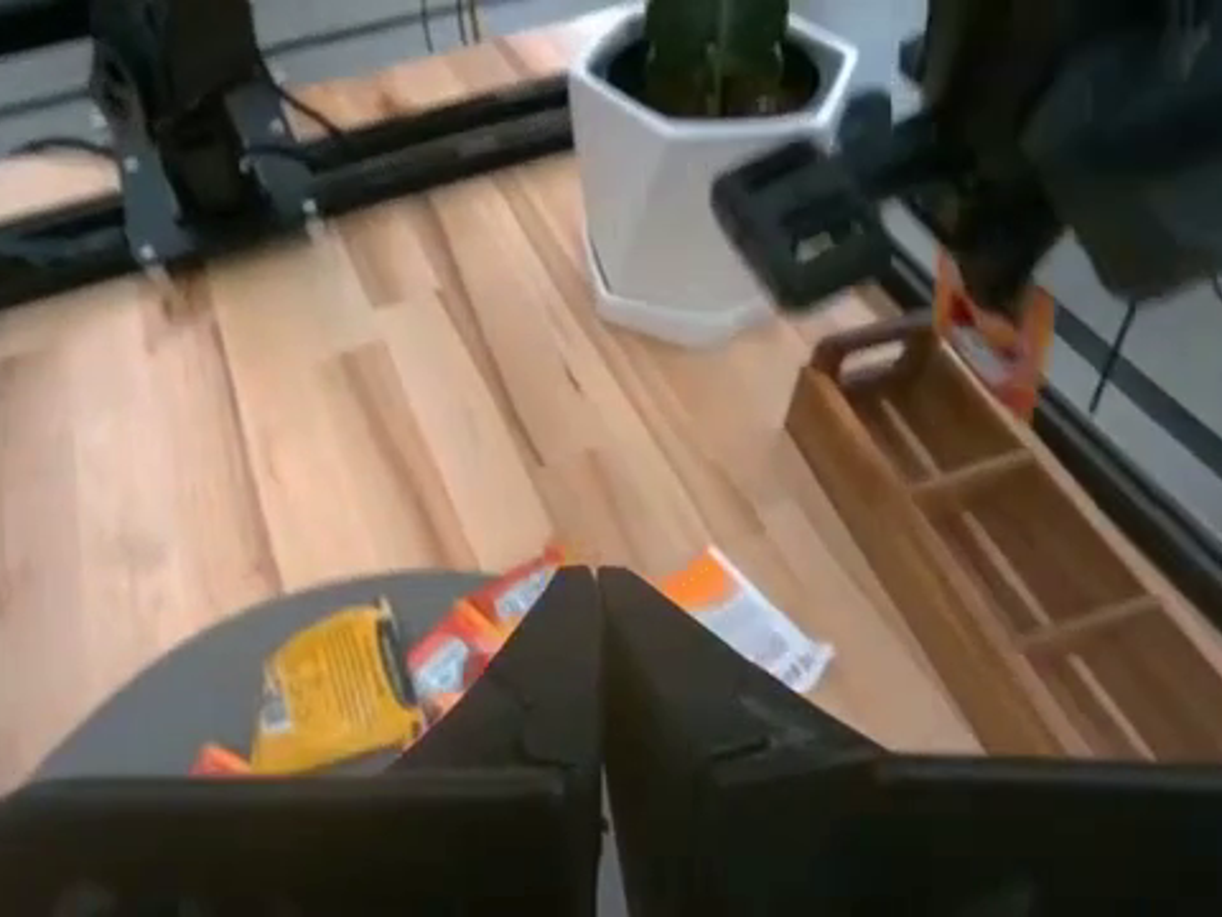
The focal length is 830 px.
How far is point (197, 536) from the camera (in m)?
0.422
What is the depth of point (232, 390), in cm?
48.0
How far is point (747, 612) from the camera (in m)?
0.379
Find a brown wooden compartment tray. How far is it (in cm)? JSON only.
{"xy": [1075, 673], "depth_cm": 34.6}
